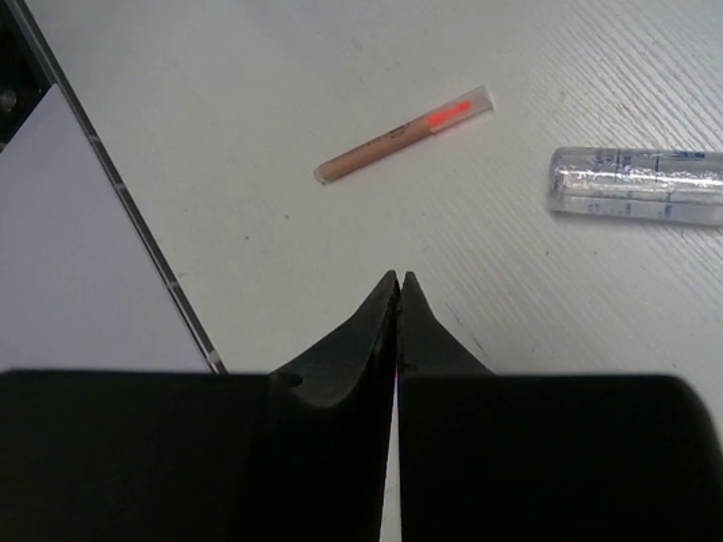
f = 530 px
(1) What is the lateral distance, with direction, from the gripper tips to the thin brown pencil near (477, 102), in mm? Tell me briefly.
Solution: Probably 37mm to the right.
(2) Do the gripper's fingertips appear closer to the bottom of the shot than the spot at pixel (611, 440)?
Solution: No.
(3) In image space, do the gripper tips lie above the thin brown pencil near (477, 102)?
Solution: No.
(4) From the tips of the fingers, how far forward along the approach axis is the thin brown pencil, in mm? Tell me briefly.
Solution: Around 164mm to go.
